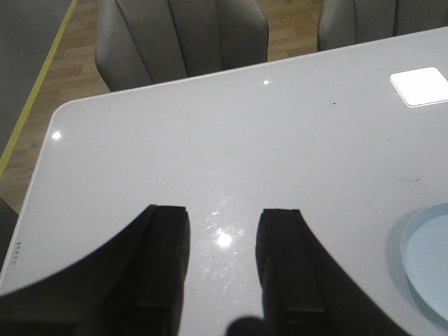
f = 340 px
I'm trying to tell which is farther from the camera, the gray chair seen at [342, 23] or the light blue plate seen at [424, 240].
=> gray chair
